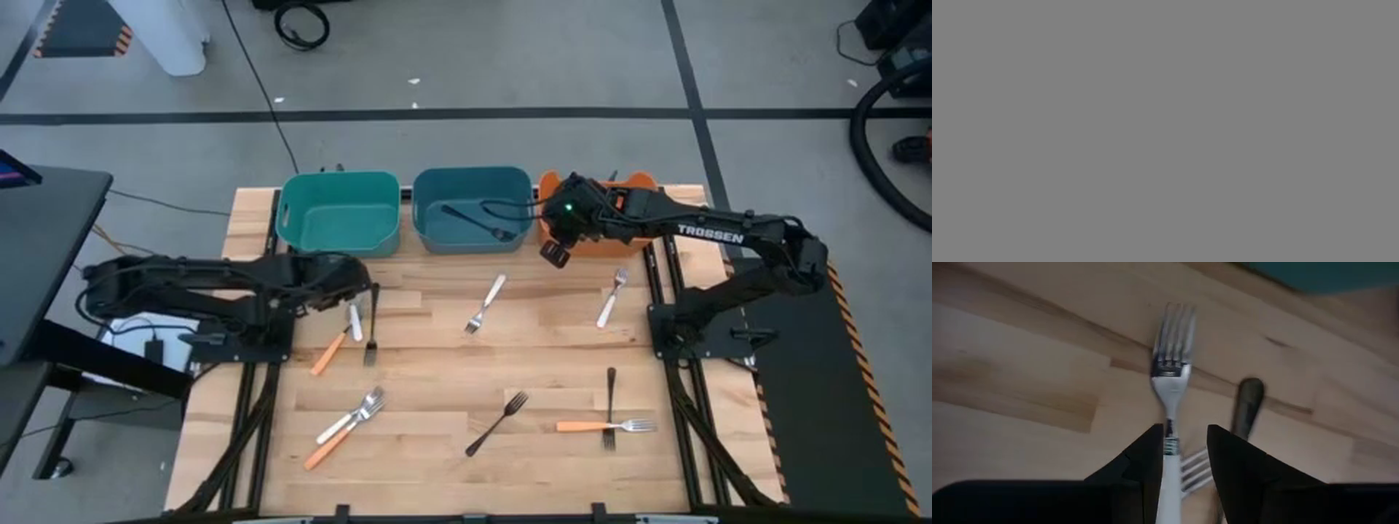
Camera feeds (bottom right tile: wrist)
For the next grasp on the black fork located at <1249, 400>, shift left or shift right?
Right
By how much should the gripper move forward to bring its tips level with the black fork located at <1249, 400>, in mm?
About 55 mm
